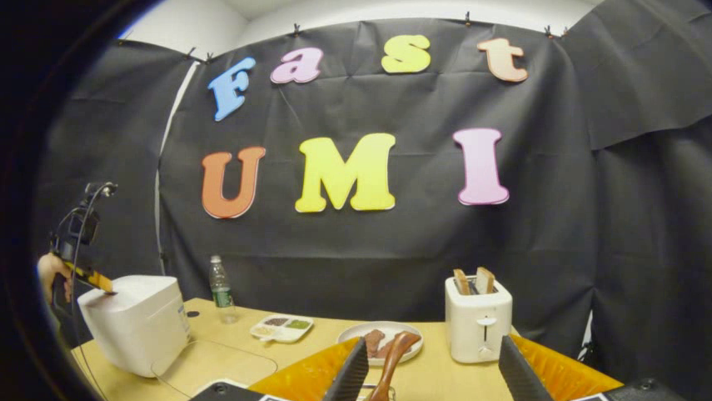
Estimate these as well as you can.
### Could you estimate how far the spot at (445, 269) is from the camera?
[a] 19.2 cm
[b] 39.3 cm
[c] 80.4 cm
[c]

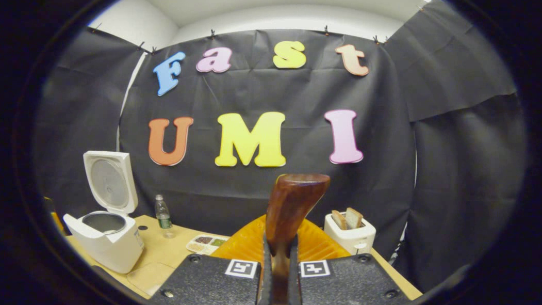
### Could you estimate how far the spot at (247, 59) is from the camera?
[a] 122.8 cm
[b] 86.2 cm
[b]

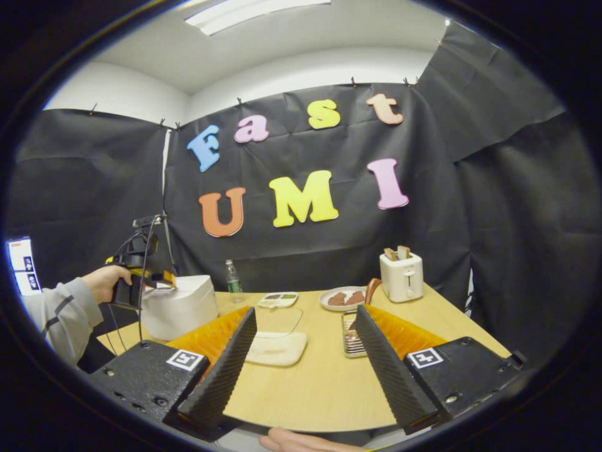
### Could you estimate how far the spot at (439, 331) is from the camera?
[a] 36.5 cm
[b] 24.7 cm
[a]

